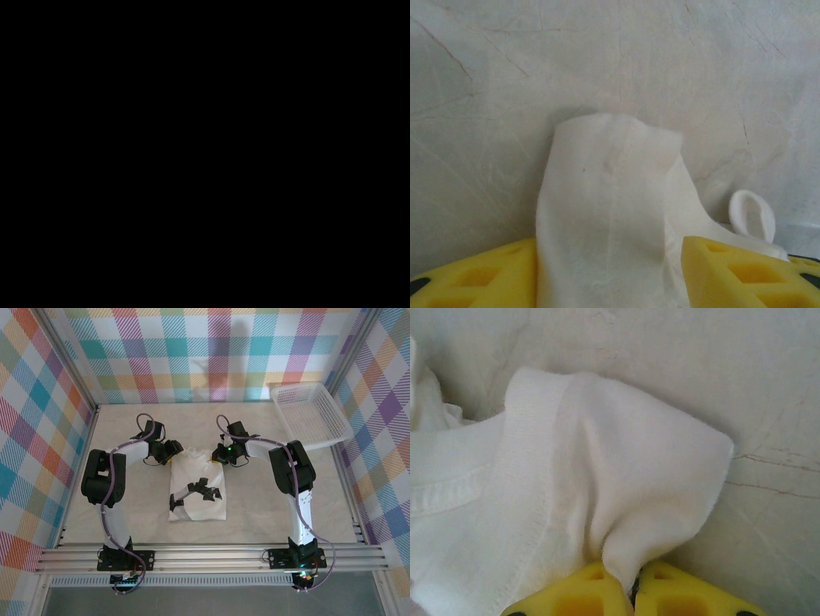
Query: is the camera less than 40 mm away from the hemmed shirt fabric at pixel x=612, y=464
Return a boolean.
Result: false
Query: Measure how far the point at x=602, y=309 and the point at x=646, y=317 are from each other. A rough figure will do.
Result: 15 mm
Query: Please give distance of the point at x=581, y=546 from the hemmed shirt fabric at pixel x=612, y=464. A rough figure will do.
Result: 25 mm
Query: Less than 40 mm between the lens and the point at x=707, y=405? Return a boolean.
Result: false
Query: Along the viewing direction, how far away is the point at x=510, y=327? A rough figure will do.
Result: 119 mm
